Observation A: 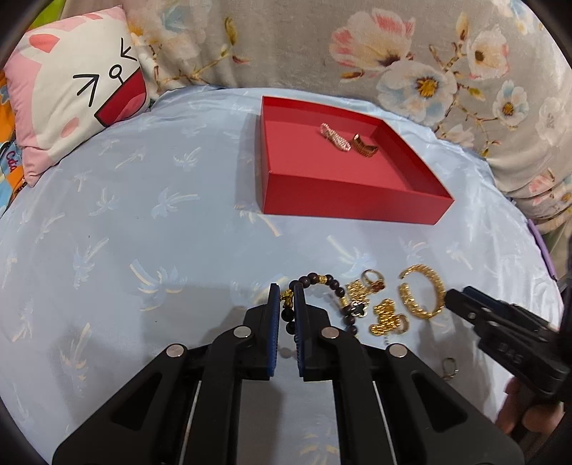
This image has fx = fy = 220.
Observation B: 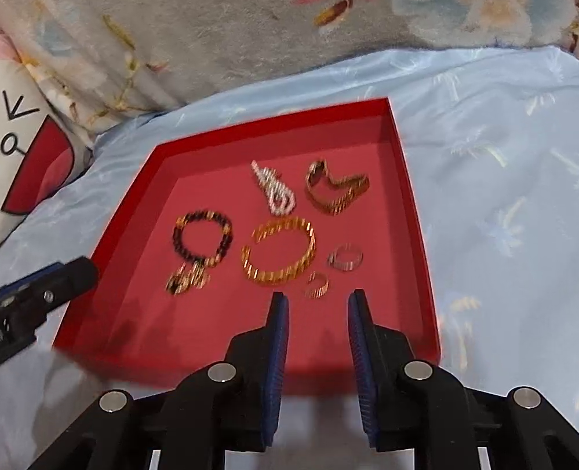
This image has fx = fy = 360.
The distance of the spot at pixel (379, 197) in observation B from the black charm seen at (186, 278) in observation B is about 6.6 inches.
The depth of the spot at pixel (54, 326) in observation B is 11.2 inches.
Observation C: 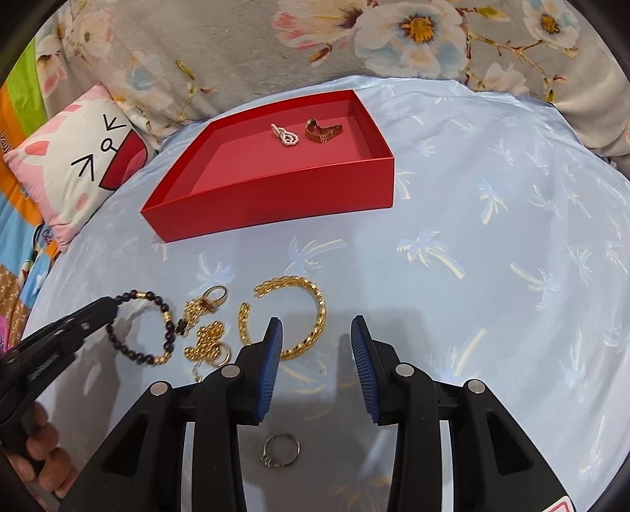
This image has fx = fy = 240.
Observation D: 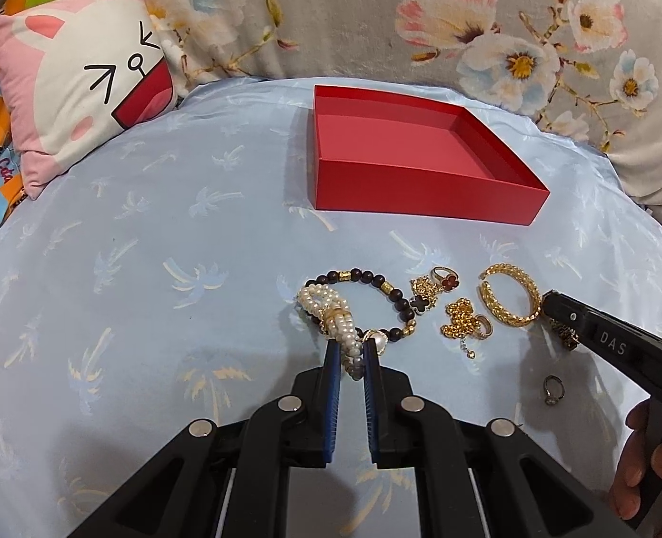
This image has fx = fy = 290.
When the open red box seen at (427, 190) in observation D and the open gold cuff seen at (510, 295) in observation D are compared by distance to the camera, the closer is the open gold cuff.
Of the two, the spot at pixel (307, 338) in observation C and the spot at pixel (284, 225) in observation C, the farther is the spot at pixel (284, 225) in observation C.
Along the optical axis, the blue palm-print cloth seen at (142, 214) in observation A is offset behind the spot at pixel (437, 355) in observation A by 1.7 inches.
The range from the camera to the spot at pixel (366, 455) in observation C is 3.8 inches.
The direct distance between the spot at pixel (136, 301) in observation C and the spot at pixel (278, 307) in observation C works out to 6.0 inches.
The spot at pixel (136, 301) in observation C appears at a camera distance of 7.5 inches.
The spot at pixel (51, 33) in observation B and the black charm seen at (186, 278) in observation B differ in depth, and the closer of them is the black charm seen at (186, 278) in observation B.
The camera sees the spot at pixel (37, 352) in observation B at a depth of 10.5 inches.
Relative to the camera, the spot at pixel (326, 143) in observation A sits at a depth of 13.4 inches.
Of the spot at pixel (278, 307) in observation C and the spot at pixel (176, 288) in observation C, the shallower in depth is the spot at pixel (278, 307) in observation C.
